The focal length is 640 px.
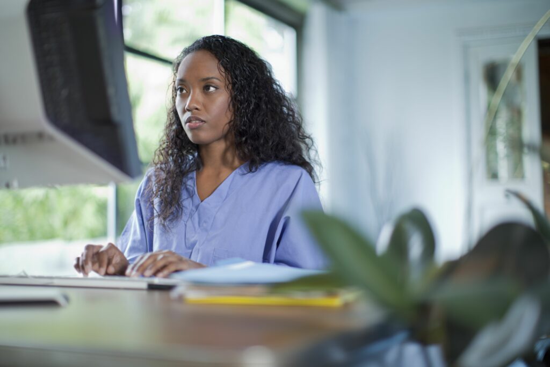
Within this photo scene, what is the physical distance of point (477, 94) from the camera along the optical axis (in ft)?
16.6

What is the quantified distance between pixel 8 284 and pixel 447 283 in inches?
31.8

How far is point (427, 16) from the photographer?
17.5ft

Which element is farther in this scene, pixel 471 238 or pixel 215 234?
pixel 215 234

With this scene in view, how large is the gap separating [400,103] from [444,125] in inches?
16.6

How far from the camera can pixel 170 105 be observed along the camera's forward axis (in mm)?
2018

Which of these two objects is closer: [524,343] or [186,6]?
[524,343]

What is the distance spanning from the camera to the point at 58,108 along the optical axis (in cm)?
79

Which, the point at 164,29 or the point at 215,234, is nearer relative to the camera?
the point at 215,234

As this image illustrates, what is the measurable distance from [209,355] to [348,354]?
0.42 feet

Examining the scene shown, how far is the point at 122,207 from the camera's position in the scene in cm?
382

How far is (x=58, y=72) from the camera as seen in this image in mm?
780

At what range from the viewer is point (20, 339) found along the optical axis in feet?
1.73

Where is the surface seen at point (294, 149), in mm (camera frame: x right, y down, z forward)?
(55, -96, 1809)

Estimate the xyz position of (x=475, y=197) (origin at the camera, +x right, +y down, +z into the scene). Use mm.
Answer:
(1565, 109, 5008)

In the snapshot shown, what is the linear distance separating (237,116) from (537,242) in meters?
1.30

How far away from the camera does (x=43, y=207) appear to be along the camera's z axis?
5.88 meters

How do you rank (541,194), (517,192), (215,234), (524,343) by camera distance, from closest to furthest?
(524,343) < (517,192) < (215,234) < (541,194)

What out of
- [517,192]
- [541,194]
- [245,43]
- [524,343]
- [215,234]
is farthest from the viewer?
[541,194]

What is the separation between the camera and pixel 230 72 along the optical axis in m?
1.75

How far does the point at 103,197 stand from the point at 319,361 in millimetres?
5919

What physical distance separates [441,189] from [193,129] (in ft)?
12.9

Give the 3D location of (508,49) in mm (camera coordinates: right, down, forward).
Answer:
(1828, -1049, 5004)
